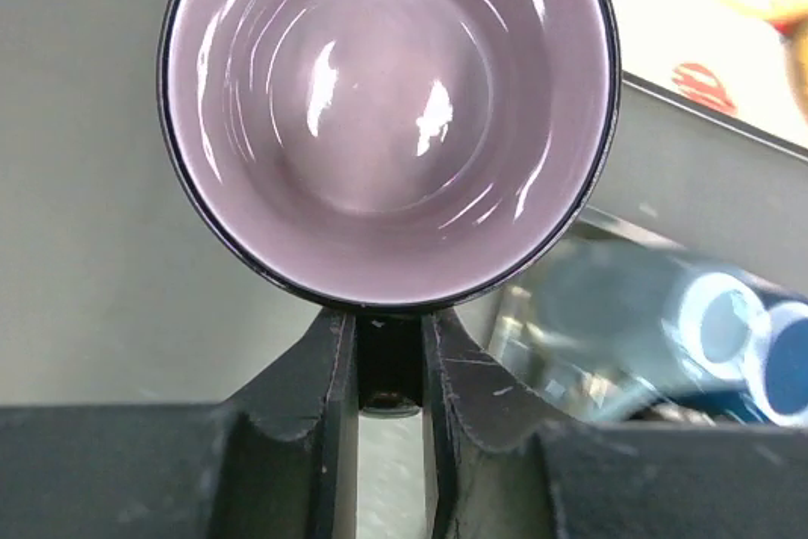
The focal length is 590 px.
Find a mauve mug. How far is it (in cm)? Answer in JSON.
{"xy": [389, 76], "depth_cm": 13.8}
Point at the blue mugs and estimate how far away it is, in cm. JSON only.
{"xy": [799, 365], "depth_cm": 33.6}
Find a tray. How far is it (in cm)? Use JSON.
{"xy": [654, 2], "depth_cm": 40.3}
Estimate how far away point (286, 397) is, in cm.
8.1
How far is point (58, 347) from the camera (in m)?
0.293
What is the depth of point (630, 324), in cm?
30.3
